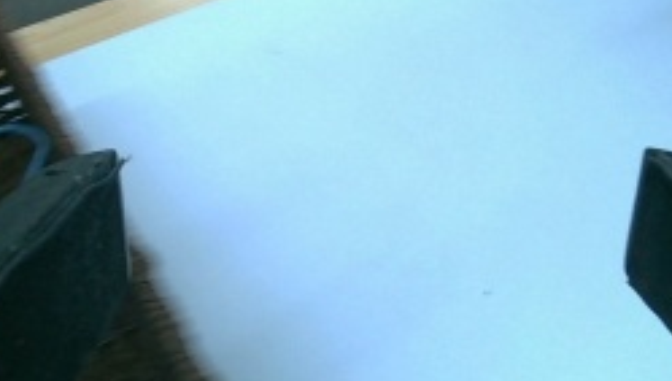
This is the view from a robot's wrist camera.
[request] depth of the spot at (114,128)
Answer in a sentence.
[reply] Measured from the camera, the spot at (114,128) is 378 mm away.
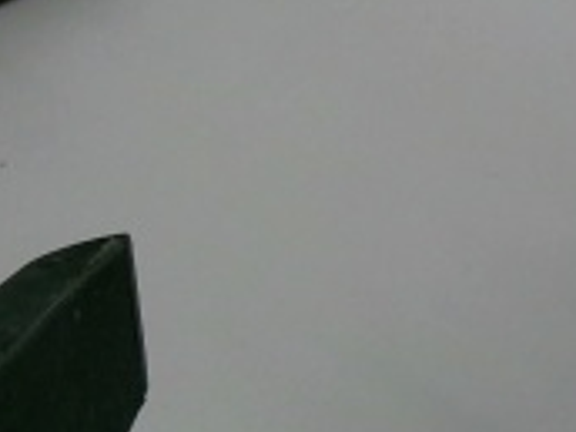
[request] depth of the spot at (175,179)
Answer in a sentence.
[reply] Measured from the camera, the spot at (175,179) is 329 mm away.
